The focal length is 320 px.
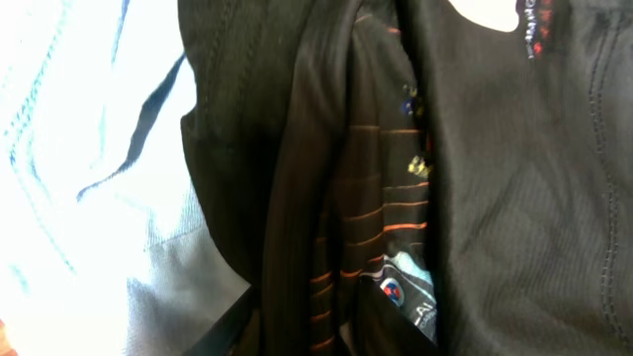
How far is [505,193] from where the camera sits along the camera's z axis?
0.267 feet

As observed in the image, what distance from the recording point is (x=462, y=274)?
79mm

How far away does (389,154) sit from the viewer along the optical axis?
0.08m

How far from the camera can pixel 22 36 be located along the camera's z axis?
0.275 feet

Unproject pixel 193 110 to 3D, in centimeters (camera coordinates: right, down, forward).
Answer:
(-3.2, -1.8, 8.5)

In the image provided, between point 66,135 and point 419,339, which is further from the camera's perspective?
point 66,135

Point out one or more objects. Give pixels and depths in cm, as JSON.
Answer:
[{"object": "light blue garment", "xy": [80, 148], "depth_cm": 8.5}]

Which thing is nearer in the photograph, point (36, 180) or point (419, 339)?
point (419, 339)

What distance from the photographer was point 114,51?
84mm

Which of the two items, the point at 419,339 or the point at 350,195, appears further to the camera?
the point at 350,195

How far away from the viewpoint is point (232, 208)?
87mm

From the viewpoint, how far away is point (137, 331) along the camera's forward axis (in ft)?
0.30

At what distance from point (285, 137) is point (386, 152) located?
25 millimetres

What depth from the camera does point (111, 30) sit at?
3.29 inches

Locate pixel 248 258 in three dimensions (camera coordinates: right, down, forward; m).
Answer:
(-0.018, 0.023, 0.089)

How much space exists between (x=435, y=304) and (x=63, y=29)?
0.12m

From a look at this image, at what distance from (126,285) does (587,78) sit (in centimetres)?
14.6

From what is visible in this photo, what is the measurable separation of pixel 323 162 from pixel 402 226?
0.085ft
